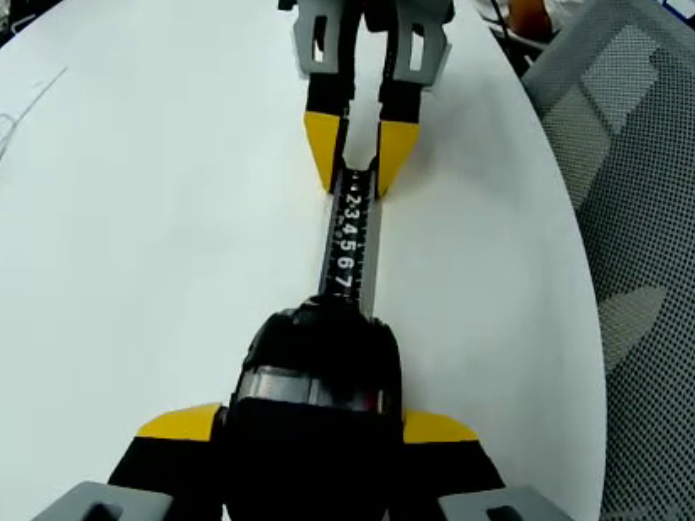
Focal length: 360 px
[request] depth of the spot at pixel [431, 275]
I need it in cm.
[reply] That's 19.3 centimetres.
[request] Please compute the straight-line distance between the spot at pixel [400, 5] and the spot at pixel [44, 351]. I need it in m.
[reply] Just about 0.290 metres.
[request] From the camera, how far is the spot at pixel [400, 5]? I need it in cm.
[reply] About 15.4 centimetres from the camera.
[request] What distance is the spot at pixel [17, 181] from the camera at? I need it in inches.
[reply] Looks like 9.0 inches.
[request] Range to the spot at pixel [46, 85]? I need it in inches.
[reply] 12.7 inches.
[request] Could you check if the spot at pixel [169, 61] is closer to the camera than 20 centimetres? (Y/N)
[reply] N
